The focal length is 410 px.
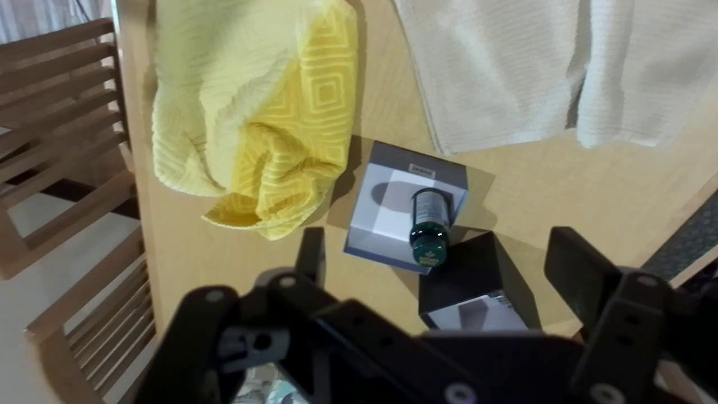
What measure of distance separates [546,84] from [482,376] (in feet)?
1.414

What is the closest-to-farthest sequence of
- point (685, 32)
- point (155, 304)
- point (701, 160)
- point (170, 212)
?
point (685, 32) < point (701, 160) < point (170, 212) < point (155, 304)

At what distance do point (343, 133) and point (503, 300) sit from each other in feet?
0.943

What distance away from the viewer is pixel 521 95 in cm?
45.5

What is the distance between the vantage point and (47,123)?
0.693m

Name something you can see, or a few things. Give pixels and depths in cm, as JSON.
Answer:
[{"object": "yellow towel", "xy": [258, 114], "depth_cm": 49.9}, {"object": "black box", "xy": [474, 280], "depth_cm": 53.6}]

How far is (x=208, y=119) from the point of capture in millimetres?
533

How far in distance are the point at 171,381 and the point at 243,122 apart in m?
0.442

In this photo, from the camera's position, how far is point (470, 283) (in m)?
0.536

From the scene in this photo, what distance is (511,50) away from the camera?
0.429 m

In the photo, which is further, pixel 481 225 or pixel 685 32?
pixel 481 225

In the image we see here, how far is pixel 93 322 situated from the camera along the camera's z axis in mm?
862

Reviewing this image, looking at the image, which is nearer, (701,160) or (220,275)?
(701,160)

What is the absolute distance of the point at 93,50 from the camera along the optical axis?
2.362 ft

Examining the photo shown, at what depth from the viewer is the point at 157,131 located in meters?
0.493

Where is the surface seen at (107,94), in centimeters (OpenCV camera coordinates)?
(-48.8, -20.9, 79.1)

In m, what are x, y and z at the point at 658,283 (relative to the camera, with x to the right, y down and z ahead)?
(0.083, 0.022, 0.115)

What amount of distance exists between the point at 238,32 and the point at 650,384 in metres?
0.483
